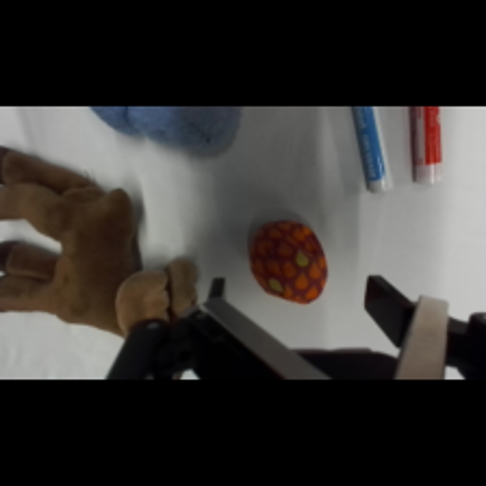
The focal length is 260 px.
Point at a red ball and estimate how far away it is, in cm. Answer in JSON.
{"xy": [289, 261], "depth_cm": 19.9}
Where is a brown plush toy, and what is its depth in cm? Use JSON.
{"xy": [77, 254], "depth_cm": 18.9}
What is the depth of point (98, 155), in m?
0.22
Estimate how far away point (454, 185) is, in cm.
23.3
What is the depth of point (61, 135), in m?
0.21
